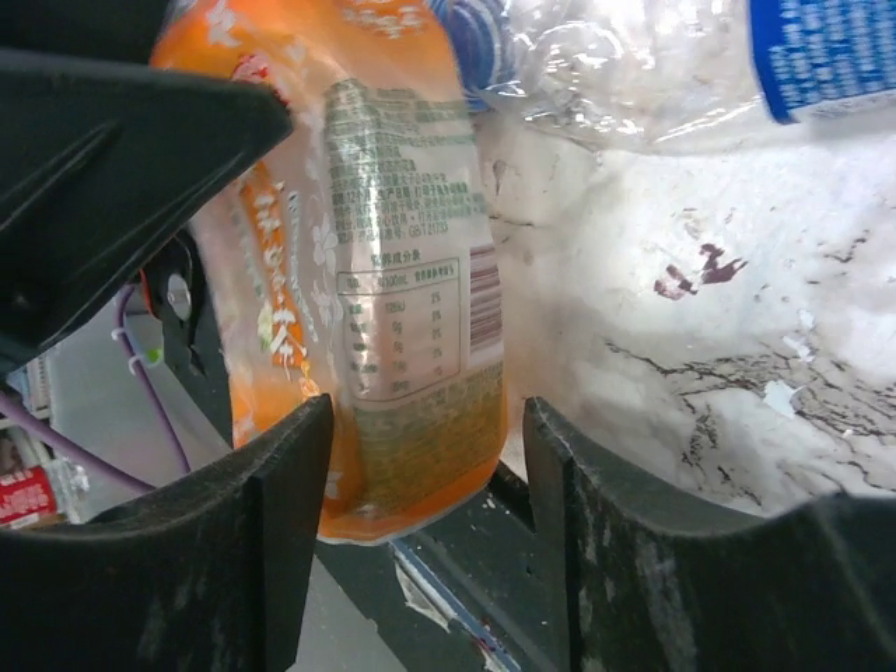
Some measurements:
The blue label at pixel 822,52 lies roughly 111mm from the fingertips.
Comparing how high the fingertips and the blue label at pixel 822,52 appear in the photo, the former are lower.
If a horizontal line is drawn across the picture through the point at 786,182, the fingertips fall below it.
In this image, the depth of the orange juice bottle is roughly 120mm.
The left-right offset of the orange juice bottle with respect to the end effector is 16mm to the left.
